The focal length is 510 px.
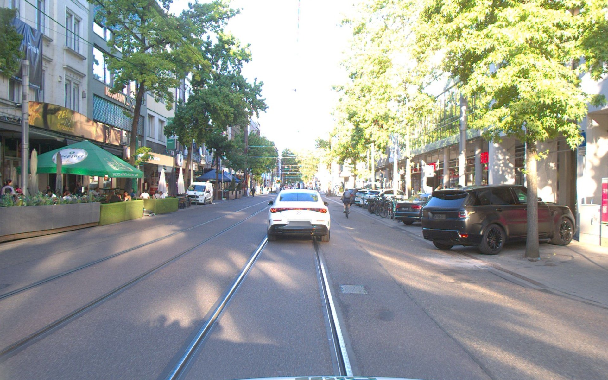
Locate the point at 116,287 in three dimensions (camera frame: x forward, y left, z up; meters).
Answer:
(7.91, 2.99, -1.48)

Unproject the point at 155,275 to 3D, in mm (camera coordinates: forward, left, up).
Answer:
(8949, 2688, -1473)

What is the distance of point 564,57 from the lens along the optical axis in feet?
40.1

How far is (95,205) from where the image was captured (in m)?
20.0

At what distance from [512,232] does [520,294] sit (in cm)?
598

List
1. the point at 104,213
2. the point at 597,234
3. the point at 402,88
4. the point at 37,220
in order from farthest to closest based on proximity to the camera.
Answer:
1. the point at 402,88
2. the point at 104,213
3. the point at 37,220
4. the point at 597,234

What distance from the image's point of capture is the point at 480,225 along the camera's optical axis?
12.9m

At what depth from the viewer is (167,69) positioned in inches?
999

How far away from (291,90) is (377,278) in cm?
1591

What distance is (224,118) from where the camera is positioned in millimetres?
37947

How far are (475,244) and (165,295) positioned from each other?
8991 mm

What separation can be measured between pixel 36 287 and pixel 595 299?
8.65m

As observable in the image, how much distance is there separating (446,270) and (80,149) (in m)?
18.0

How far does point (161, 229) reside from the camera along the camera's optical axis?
61.5 feet

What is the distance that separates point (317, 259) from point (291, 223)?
2726 mm

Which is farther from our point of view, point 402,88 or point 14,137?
point 402,88

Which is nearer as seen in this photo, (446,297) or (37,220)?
(446,297)

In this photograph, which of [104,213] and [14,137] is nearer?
[104,213]

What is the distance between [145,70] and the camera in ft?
82.1

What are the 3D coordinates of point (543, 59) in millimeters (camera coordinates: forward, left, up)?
(12561, -5764, 2990)

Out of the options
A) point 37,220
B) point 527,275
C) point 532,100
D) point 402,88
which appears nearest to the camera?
point 527,275

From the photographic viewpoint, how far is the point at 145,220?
78.6 feet

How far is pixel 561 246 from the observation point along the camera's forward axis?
46.9 ft
